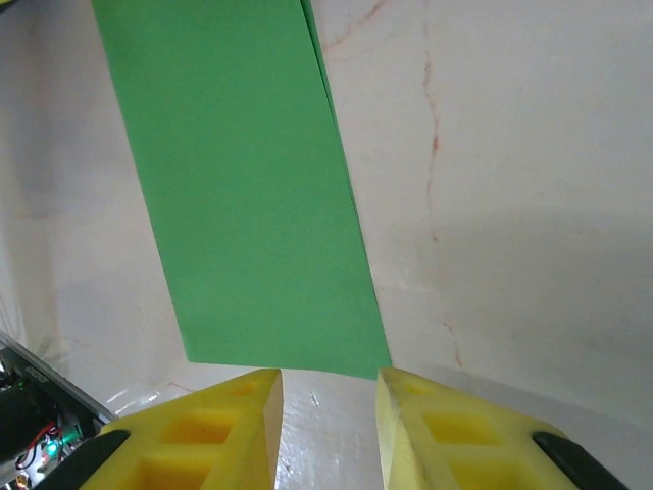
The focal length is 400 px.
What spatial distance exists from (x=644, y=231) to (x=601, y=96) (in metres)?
0.027

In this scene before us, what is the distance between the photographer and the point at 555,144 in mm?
80

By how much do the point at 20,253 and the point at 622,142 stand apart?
38.3cm

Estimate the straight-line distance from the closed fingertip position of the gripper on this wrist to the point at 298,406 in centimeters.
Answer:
7.1

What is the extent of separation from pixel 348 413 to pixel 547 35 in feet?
0.407

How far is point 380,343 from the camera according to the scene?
12.3cm

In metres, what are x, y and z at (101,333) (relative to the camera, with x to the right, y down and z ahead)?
(-0.147, 0.058, 0.262)

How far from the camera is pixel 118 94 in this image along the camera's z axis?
0.542 feet

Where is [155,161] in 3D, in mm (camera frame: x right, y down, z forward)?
(-69, -34, 164)

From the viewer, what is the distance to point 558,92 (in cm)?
7.7

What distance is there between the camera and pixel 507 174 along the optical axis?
8.7 centimetres

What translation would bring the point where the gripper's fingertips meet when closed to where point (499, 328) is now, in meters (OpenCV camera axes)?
(0.042, -0.013, 0.004)

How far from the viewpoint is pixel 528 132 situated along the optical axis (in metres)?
0.082

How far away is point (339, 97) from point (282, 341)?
0.090 meters

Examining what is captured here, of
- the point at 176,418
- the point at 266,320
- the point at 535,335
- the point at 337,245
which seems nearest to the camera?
the point at 176,418

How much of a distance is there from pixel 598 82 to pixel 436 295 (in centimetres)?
5.8

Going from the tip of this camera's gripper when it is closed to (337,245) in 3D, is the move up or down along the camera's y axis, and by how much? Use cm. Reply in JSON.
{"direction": "up", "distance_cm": 3.4}

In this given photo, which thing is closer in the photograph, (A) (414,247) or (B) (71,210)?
(A) (414,247)

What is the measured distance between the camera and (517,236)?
8.9 cm

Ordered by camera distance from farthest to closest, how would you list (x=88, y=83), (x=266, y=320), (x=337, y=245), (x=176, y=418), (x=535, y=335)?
(x=88, y=83) → (x=266, y=320) → (x=337, y=245) → (x=535, y=335) → (x=176, y=418)

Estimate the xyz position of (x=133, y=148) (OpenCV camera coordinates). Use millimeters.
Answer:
(-82, -41, 171)

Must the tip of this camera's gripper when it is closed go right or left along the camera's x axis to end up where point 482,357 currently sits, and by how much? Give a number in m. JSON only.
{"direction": "right", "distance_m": 0.040}

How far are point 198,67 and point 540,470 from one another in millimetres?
139

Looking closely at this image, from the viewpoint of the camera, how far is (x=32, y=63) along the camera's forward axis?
0.203m

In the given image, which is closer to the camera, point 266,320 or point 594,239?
point 594,239

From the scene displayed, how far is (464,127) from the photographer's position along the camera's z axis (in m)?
0.089
